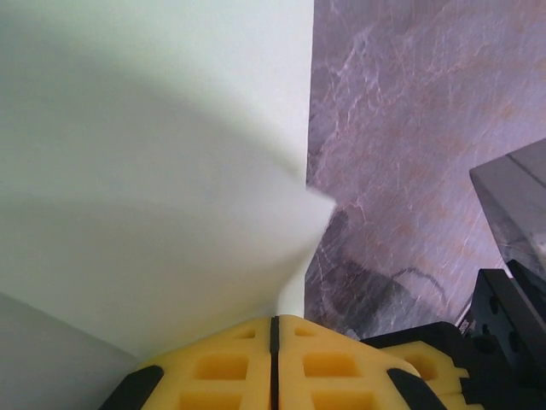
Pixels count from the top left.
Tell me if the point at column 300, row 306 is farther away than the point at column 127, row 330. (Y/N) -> Y
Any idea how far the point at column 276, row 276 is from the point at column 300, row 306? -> 2.1 centimeters or so.
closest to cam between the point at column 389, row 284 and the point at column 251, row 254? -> the point at column 251, row 254
